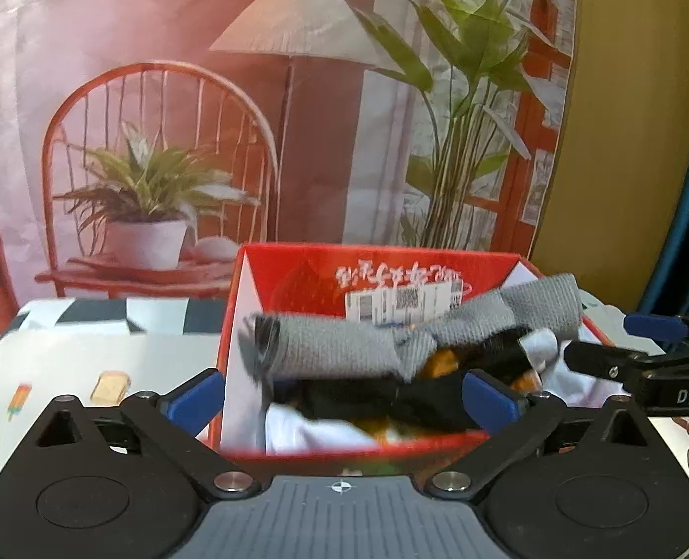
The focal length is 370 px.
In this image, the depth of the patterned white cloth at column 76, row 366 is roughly 32.8 cm.
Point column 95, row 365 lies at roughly 33.7 cm from the camera.
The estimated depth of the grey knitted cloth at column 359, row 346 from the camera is 24.7 cm.
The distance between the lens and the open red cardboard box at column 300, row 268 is 35.6 cm.
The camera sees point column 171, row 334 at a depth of 40.7 cm.
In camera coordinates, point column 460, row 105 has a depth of 53.7 cm.
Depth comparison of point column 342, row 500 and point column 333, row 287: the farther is point column 333, row 287.
